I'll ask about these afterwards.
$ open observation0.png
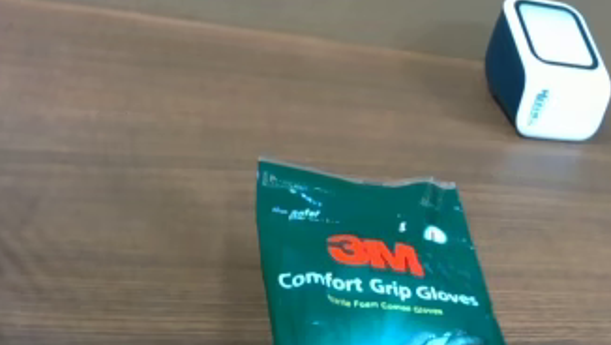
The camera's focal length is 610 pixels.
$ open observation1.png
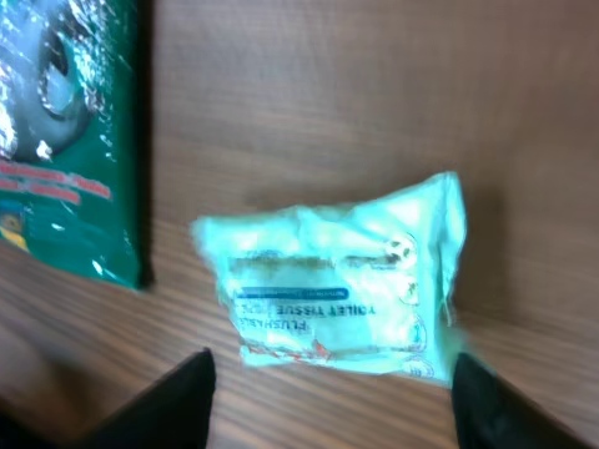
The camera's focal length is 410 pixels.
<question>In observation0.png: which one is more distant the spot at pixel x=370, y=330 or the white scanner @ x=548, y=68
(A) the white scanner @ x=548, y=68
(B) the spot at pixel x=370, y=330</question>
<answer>(A)</answer>
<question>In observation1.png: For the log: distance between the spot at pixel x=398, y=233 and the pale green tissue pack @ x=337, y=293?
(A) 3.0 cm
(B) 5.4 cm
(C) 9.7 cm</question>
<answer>(A)</answer>
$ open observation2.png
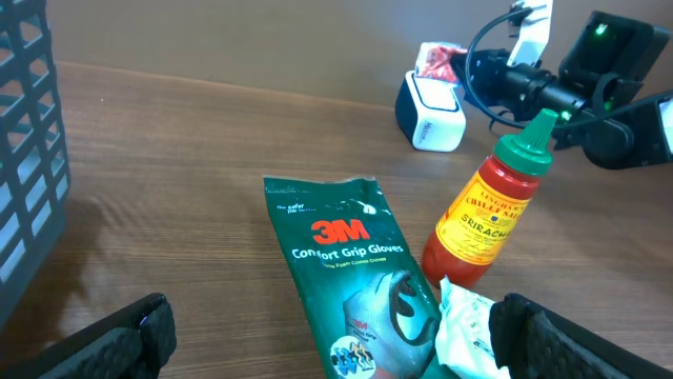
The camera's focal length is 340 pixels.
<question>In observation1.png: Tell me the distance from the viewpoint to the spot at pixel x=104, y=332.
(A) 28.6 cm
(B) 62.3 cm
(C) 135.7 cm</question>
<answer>(A)</answer>
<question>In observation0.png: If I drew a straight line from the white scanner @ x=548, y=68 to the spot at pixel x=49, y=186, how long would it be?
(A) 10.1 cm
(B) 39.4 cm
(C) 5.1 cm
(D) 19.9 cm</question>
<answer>(B)</answer>
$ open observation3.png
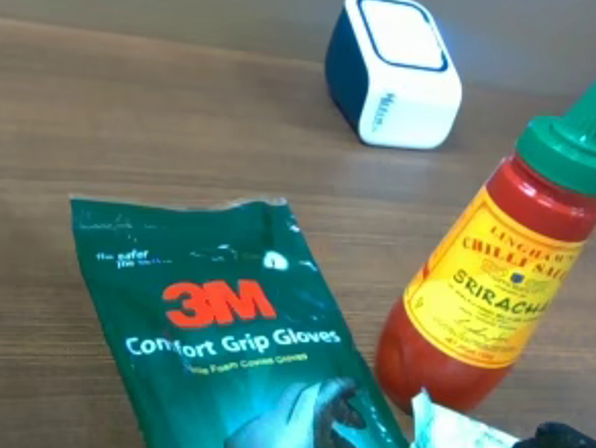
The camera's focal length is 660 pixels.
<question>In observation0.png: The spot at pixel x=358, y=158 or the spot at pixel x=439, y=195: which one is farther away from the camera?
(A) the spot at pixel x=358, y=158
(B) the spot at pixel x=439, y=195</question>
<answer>(A)</answer>
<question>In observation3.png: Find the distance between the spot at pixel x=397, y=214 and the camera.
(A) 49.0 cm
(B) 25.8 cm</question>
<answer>(A)</answer>
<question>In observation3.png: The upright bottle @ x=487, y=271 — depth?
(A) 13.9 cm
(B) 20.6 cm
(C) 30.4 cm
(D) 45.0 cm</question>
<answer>(C)</answer>
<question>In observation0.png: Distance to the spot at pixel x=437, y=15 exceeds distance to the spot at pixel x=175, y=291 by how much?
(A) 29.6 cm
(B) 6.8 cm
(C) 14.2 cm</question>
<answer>(A)</answer>
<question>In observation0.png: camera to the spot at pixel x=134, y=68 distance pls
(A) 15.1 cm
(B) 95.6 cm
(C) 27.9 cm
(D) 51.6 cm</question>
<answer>(D)</answer>
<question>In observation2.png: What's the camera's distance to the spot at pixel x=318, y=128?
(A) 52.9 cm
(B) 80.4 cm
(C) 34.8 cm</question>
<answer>(A)</answer>
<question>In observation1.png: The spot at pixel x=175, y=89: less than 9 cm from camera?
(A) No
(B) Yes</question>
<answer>(A)</answer>
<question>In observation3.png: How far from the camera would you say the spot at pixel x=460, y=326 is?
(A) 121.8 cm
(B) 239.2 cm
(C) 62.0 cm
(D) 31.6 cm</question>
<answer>(D)</answer>
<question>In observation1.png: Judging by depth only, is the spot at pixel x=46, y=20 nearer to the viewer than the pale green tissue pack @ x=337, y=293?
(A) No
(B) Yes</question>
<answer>(A)</answer>
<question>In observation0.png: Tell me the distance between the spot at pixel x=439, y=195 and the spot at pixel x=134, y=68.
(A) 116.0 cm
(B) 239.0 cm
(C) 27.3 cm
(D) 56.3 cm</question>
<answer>(C)</answer>
